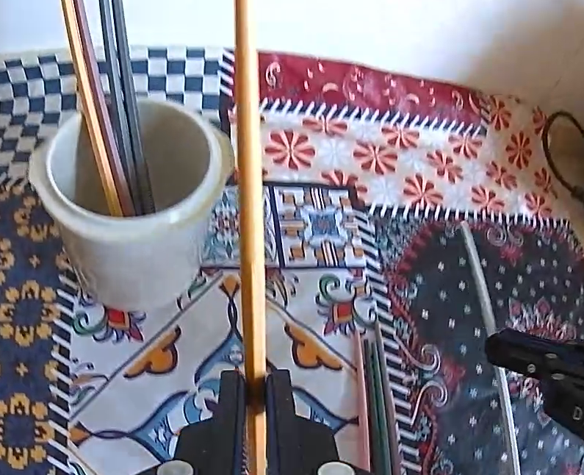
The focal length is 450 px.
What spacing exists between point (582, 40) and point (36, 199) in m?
0.517

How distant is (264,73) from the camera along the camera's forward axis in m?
0.355

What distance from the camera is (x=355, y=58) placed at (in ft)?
1.224

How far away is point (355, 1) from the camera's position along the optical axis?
0.324 metres

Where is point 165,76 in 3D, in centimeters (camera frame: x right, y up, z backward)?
(-9.9, 13.1, -33.8)

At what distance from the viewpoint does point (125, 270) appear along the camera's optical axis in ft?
0.685

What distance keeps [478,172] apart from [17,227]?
15.62 inches

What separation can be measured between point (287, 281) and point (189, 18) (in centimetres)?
21.4

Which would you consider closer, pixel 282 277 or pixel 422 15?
pixel 282 277

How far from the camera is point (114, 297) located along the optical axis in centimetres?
23.6

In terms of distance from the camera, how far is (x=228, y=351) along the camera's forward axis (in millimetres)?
256

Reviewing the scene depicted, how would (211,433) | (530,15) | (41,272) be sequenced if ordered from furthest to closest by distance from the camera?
(530,15), (41,272), (211,433)

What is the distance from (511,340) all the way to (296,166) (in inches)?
8.01

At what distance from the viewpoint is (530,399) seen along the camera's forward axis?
286mm

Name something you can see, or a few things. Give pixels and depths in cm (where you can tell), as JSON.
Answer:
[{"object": "cup", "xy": [141, 261], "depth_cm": 20.3}, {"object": "orange chopstick", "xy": [247, 166]}]

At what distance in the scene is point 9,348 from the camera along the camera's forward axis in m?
0.220

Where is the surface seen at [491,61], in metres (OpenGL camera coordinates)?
(0.196, 0.174, -0.388)

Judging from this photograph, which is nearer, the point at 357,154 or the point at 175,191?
the point at 175,191
